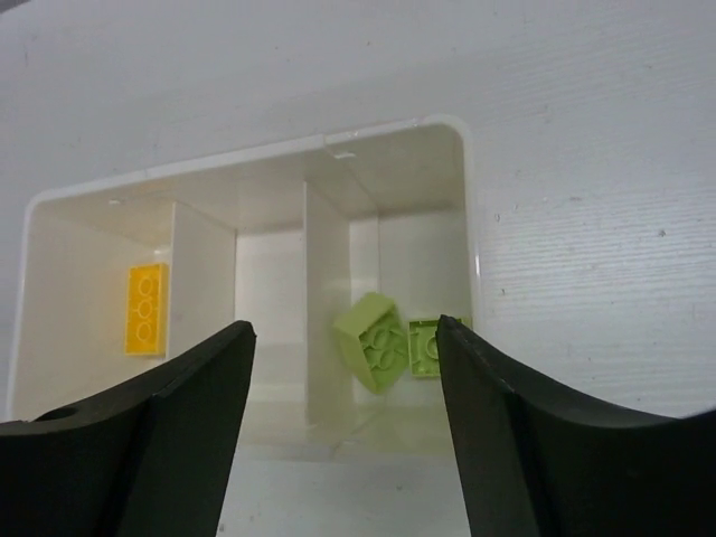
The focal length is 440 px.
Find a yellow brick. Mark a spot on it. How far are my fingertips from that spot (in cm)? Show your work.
Where the fingertips would meet: pixel (344, 328), depth ≈ 14.9 cm
Yellow brick: pixel (148, 291), depth ≈ 30.9 cm
Forward = object depth − fingertip depth = 30.9 − 14.9 = 16.0 cm
Right of the fingertips ≈ -14.4 cm
Down from the fingertips ≈ -0.5 cm
Distance = √(forward² + right² + down²) = √(16.0² + (-14.4)² + (-0.5)²) = 21.5 cm
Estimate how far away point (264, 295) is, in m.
0.30
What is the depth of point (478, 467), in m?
0.10
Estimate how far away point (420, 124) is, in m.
0.19
